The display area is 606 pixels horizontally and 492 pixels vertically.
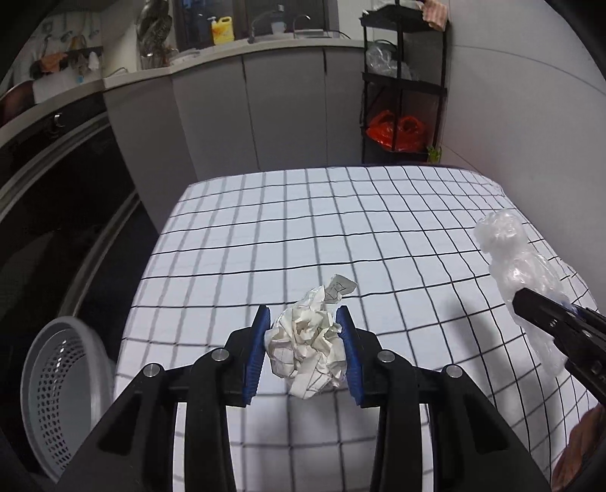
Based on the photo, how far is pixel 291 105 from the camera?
0.906 meters

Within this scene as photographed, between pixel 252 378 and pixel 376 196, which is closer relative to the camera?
pixel 252 378

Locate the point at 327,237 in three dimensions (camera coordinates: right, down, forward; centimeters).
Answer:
(3.1, -2.1, 29.8)

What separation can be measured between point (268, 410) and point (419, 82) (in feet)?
2.888

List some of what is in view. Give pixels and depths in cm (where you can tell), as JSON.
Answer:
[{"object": "checked tablecloth", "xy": [341, 227], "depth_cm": 30.9}, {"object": "grey perforated basket", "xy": [61, 386]}, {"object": "crumpled paper ball", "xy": [309, 352], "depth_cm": 9.7}]

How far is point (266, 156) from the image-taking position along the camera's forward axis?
1084mm

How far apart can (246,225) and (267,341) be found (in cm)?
24.9

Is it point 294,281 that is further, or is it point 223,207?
point 223,207

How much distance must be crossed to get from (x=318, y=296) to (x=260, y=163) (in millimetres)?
1127

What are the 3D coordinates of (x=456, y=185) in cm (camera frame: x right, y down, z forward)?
(31.1, -13.7, 38.0)

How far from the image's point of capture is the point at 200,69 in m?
0.717

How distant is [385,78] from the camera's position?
57.3 centimetres

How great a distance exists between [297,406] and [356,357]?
12.1cm

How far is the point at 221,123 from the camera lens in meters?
0.935

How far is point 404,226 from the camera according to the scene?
30.5cm

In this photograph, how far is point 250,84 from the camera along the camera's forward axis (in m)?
0.811

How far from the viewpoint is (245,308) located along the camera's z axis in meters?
0.232

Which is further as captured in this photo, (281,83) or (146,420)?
(281,83)
